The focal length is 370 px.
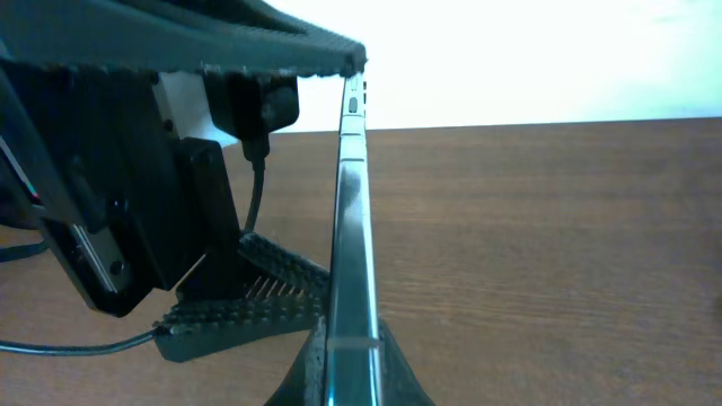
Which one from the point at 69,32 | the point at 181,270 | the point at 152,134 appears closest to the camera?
the point at 69,32

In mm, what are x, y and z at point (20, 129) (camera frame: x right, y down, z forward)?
(-87, -19, 94)

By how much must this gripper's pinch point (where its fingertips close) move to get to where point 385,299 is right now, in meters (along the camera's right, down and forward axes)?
(0.026, 0.056, 0.247)

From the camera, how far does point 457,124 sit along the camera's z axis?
45.8 centimetres

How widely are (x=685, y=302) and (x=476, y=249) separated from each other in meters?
0.16

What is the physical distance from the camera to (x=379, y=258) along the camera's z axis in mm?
371

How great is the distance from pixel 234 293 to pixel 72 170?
0.260 feet

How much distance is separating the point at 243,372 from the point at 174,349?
8.20 inches

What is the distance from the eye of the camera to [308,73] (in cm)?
8.9

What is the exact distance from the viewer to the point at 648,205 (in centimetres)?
34.2

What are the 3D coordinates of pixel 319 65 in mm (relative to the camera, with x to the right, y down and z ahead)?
(-9, -32, 87)

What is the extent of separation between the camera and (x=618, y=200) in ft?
1.16

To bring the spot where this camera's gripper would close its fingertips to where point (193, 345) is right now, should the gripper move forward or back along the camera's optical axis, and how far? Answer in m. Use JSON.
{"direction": "forward", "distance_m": 0.049}

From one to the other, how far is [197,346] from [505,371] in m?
0.24

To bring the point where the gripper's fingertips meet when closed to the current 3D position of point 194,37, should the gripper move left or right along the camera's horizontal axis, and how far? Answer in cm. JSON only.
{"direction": "left", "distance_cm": 3.7}

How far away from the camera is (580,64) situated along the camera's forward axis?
1.206 feet

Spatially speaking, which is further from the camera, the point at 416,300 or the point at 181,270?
the point at 416,300

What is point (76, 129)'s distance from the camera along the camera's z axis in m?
0.10

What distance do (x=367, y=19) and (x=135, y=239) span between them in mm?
327

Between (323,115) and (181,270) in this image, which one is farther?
(323,115)

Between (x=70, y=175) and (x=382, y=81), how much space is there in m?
0.37

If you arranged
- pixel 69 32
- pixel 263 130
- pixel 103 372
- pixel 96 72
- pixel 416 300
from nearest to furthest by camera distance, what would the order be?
pixel 69 32 → pixel 96 72 → pixel 263 130 → pixel 416 300 → pixel 103 372

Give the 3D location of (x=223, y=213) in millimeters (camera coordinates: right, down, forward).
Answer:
(-62, 6, 171)

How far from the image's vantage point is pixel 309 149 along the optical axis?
502mm

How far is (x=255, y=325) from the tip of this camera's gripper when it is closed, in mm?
64

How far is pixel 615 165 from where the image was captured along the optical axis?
37.8cm

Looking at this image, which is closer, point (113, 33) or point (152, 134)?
point (113, 33)
